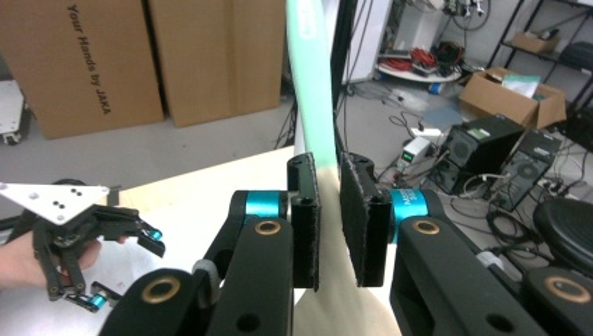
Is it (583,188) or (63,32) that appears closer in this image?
(63,32)

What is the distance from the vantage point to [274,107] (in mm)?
2124

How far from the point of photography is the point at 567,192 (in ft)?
5.22

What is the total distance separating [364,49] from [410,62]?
1.749 ft

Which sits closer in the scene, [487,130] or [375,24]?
[487,130]

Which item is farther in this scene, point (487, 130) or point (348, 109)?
point (348, 109)

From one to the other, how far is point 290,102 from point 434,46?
5.206 feet

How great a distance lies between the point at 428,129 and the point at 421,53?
2.725 ft

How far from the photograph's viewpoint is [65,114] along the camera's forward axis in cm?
155.9

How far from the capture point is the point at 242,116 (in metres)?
2.00

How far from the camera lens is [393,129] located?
207.6cm

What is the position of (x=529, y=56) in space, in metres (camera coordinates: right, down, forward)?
(1.913, -0.909, 2.472)

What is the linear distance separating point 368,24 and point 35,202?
2.27m

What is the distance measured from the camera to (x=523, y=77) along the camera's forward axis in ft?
7.18

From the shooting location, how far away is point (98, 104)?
1.61 m

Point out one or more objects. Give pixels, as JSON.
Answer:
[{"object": "pale green stick", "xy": [312, 91]}]

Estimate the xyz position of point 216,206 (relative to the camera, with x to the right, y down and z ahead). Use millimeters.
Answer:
(-151, 74, 576)

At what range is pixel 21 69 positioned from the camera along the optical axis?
53.45 inches
